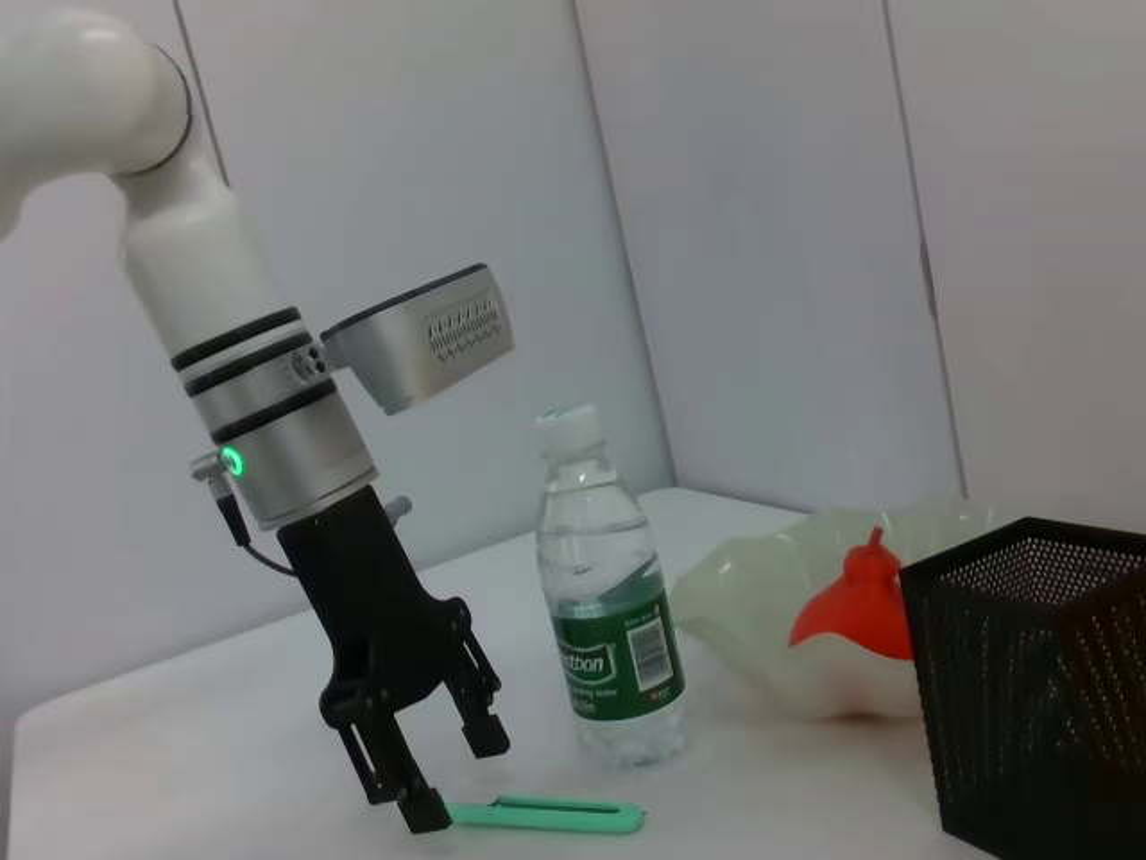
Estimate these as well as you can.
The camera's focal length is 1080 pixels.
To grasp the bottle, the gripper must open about 5.9 cm.
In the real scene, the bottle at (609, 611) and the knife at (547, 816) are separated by 9.6 cm, point to point.
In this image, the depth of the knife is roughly 49.8 cm.
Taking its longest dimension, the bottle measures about 17.7 cm.
